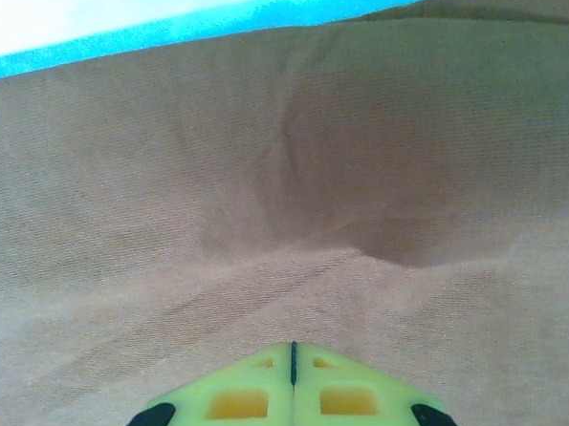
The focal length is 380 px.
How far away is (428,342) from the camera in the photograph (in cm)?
13.0

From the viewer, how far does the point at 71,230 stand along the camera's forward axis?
0.424 feet

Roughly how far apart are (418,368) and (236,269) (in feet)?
0.248

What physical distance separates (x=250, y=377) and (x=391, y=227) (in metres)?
0.065

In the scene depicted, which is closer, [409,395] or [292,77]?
[409,395]

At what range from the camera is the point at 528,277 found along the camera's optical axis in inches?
4.60

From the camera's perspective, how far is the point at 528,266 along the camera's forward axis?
0.115m

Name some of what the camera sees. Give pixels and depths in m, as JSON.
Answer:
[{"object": "creased leg cloth", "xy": [226, 179], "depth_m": 0.116}]

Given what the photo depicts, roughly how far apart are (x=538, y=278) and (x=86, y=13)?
0.155 m

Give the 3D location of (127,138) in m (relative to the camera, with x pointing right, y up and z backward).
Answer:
(-0.047, 0.022, -0.115)

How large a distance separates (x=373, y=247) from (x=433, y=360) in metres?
0.051

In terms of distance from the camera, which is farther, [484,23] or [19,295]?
[19,295]

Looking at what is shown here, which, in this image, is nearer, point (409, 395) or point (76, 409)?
point (409, 395)

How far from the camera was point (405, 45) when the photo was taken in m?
0.097

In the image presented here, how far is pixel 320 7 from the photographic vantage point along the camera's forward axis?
0.317 feet

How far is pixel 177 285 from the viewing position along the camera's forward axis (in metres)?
0.133

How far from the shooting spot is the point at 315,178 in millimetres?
113

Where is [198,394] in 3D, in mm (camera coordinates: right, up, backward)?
(-15, -32, -66)
